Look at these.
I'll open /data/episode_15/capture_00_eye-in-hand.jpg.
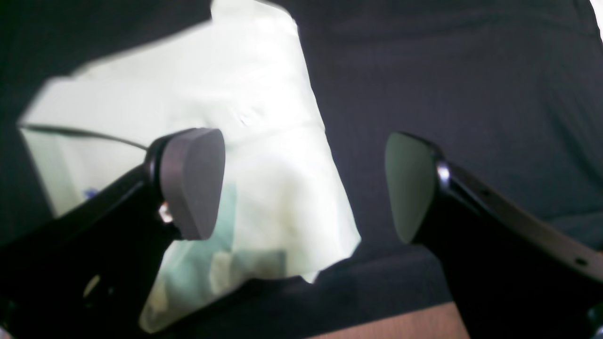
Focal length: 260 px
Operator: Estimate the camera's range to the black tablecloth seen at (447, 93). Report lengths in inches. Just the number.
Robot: 10.6
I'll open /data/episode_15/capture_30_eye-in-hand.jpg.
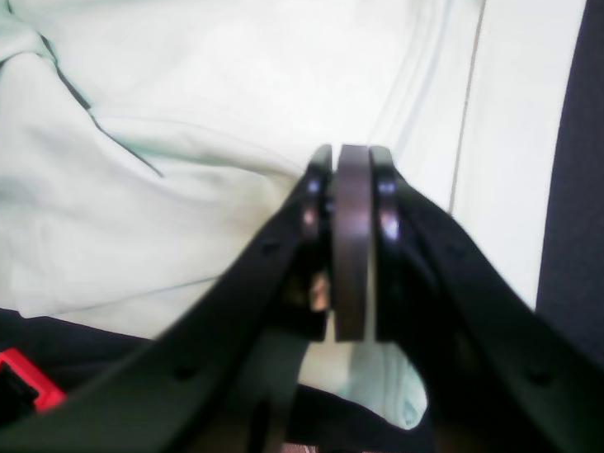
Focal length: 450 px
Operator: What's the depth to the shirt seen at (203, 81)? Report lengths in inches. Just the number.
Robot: 8.5
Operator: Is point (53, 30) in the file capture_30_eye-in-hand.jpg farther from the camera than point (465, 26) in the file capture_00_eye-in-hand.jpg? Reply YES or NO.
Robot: NO.
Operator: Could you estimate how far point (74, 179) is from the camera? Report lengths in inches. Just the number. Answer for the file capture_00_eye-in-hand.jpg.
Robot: 7.8
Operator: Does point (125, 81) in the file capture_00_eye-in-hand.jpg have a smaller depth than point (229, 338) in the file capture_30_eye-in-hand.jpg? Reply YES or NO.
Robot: NO.
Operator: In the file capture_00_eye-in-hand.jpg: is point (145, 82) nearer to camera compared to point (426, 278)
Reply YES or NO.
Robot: YES.
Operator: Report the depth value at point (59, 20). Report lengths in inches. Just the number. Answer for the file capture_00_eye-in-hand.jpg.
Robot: 8.3
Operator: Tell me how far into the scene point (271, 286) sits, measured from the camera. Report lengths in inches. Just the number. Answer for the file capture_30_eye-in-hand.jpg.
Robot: 3.0
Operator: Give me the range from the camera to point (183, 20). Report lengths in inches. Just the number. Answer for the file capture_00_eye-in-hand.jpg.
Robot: 8.9
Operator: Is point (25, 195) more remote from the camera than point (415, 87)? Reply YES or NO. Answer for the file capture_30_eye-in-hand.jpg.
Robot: YES.
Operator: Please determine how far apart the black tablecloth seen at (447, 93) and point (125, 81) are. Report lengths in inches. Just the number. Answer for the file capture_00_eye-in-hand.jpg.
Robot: 11.9
